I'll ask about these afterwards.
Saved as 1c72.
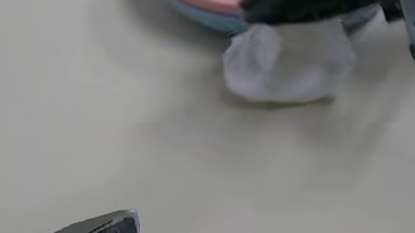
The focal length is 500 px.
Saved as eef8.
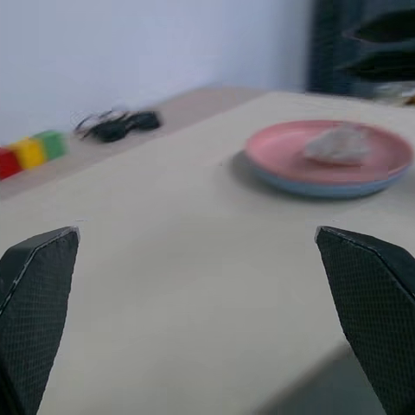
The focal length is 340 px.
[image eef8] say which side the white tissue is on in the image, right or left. Right
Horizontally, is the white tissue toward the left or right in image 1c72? Right
